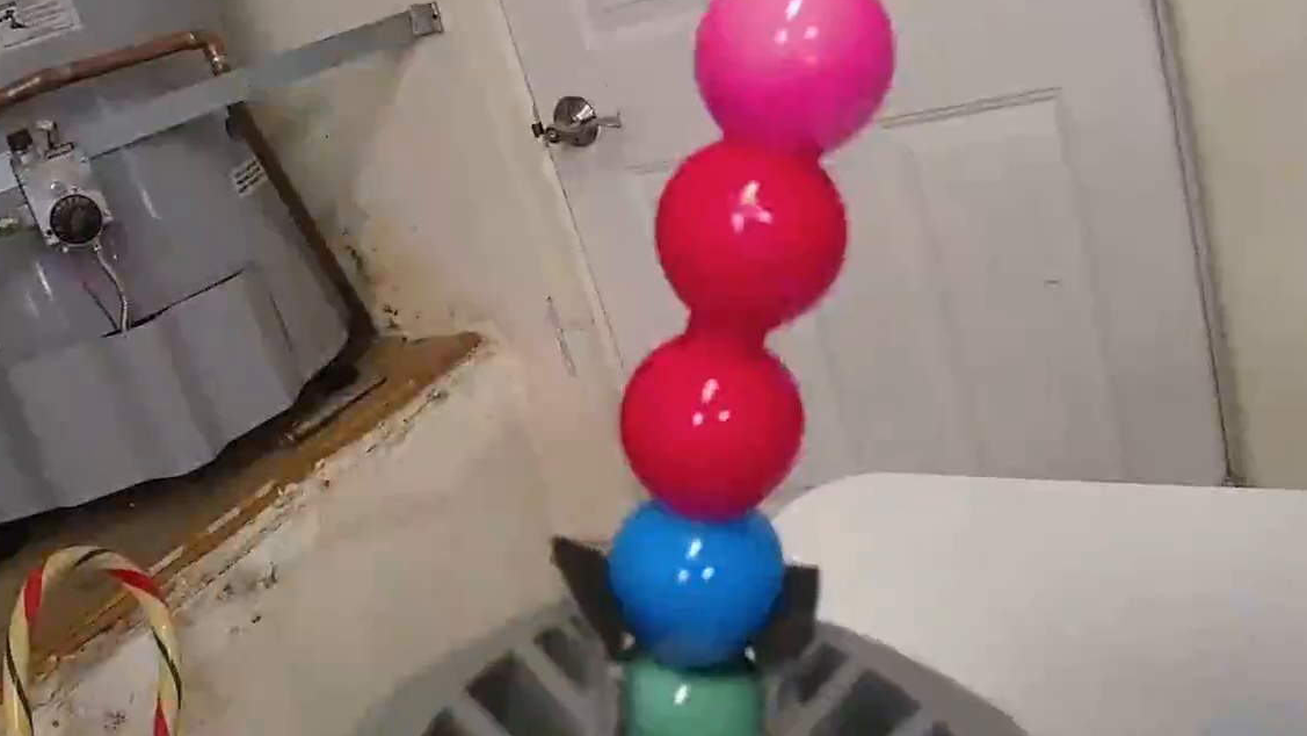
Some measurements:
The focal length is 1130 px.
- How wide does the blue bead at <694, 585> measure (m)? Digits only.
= 0.018
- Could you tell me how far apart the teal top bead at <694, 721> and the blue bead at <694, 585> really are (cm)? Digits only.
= 1.5
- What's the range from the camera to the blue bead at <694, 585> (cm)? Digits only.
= 11.6
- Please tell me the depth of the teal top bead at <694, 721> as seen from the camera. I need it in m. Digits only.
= 0.118
